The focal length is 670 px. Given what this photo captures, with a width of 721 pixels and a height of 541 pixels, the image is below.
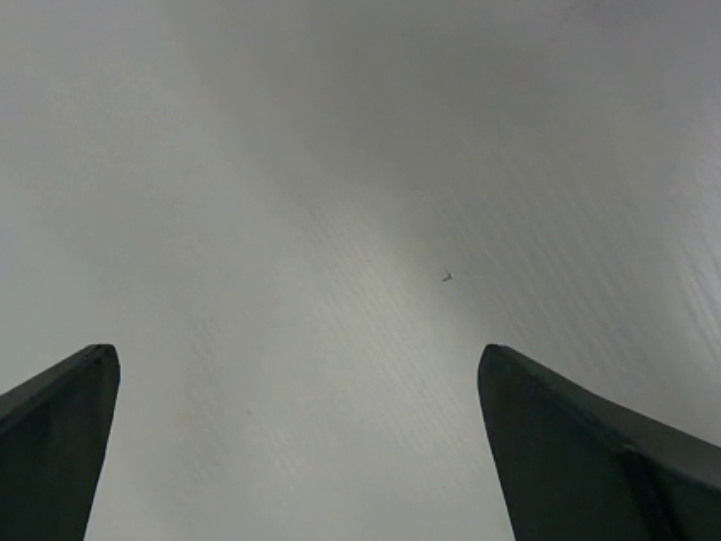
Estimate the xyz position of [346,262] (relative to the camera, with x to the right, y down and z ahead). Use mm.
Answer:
(-6, -3, 266)

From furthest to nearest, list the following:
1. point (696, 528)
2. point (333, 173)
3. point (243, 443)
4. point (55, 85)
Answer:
1. point (243, 443)
2. point (55, 85)
3. point (333, 173)
4. point (696, 528)

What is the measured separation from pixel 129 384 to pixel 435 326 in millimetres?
159

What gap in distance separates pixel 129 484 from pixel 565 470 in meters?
0.300

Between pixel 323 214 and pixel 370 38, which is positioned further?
pixel 323 214

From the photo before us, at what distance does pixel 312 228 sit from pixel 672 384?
0.143 m

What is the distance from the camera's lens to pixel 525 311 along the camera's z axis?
25.1 centimetres

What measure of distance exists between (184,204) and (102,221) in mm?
46

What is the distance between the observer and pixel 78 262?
308mm

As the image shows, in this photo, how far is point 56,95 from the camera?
281 millimetres

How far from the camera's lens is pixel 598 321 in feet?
0.802

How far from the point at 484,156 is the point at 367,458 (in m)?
0.141

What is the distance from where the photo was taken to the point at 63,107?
0.282 m

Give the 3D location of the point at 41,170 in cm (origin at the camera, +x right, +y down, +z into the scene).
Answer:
(-14.8, -4.7, 29.7)

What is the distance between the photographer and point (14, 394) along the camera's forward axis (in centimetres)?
10.4

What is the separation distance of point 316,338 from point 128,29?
0.148 meters

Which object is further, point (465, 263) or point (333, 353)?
point (333, 353)

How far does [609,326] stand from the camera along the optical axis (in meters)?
0.243

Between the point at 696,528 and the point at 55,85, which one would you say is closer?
the point at 696,528

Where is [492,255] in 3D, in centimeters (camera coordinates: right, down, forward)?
(4.8, -0.6, 24.7)

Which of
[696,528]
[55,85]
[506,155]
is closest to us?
[696,528]

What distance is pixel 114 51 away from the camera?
0.266 metres

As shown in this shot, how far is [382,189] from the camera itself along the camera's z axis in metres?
0.252
